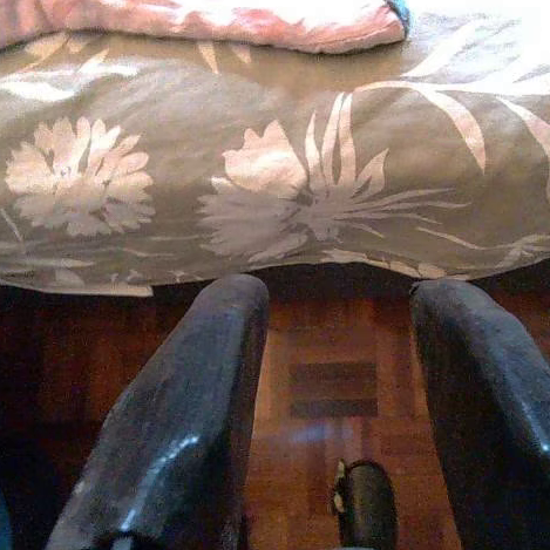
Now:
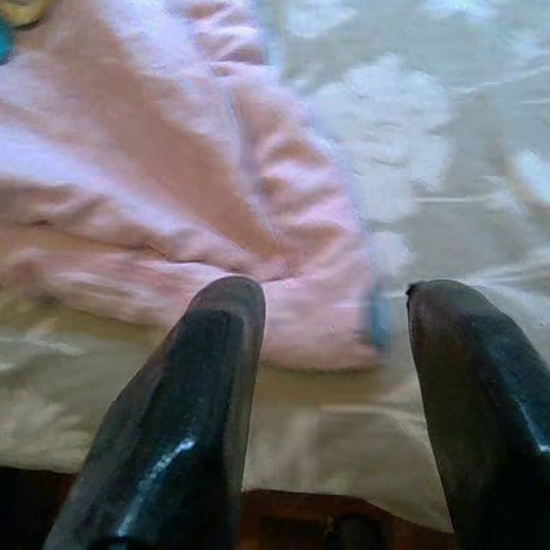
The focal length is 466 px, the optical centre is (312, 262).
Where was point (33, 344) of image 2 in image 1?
[89, 71]
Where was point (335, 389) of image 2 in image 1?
[367, 71]
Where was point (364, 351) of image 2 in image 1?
[392, 18]
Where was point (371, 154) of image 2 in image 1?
out of view
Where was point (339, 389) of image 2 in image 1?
[370, 71]
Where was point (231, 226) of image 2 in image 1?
out of view
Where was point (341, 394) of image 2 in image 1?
[373, 75]
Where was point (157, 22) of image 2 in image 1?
out of view
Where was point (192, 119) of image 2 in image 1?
out of view
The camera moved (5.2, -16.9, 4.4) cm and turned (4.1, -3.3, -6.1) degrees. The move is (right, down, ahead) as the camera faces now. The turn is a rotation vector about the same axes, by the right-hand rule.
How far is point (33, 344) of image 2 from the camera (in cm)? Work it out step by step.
Match in image 1: (89, 71)
Lens distortion: small
Corrected for the turn = (89, 71) rotated by (-4.1, 3.3, 6.1) degrees = (145, 93)
Parallax in y = 93 - 344 = -251 px
Pixels from centre = 93 - 262 = -169 px
Depth = (focal length · move down - pixels from centre · move ahead) / parallax = (466 · (-16.9) - (-169) · 4.4) / (-251) = (-7875.4 - (-743.6)) / (-251) = -7131.8 / (-251) = 28.4 cm
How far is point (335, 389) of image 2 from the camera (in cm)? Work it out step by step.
Match in image 1: (367, 71)
Lens distortion: small
Corrected for the turn = (367, 71) rotated by (-4.1, 3.3, 6.1) degrees = (411, 115)
Parallax in y = 115 - 389 = -274 px
Pixels from centre = 115 - 262 = -147 px
Depth = (focal length · move down - pixels from centre · move ahead) / parallax = (466 · (-16.9) - (-147) · 4.4) / (-274) = (-7875.4 - (-646.8)) / (-274) = -7228.6 / (-274) = 26.4 cm
